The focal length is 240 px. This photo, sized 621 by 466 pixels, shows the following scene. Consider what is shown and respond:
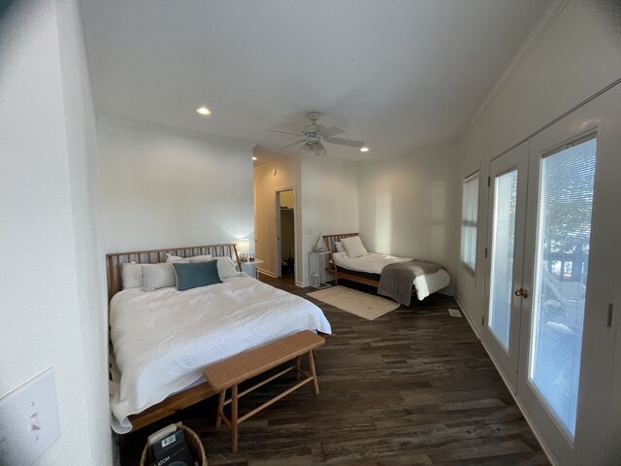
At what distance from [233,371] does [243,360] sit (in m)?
0.13

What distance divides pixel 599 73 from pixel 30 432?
2.36 metres

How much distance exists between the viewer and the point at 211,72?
7.34 feet

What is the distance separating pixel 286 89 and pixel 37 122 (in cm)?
251

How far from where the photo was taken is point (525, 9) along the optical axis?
5.17 feet

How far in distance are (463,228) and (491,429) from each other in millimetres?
3011

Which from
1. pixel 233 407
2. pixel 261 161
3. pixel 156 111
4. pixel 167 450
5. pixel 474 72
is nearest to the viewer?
pixel 167 450

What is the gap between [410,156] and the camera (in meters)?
5.05

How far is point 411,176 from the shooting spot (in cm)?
506

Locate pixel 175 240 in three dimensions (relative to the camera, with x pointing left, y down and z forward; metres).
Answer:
(2.06, 0.11, 3.71)

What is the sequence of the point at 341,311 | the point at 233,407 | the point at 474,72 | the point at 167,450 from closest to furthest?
the point at 167,450
the point at 233,407
the point at 474,72
the point at 341,311

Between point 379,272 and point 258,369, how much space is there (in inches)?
124

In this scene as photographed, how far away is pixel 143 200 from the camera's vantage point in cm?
345

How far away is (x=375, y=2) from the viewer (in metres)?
1.53

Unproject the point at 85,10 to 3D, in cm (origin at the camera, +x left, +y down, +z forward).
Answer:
(144, -142, 156)

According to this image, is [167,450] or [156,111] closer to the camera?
[167,450]

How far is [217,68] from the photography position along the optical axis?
218cm

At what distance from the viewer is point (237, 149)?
4.25 meters

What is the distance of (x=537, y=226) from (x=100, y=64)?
373 cm

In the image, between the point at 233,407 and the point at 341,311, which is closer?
the point at 233,407

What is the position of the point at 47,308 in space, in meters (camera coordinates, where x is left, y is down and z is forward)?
(0.45, 0.13, 0.42)

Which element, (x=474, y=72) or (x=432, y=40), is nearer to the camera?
(x=432, y=40)

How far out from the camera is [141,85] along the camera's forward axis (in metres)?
2.47
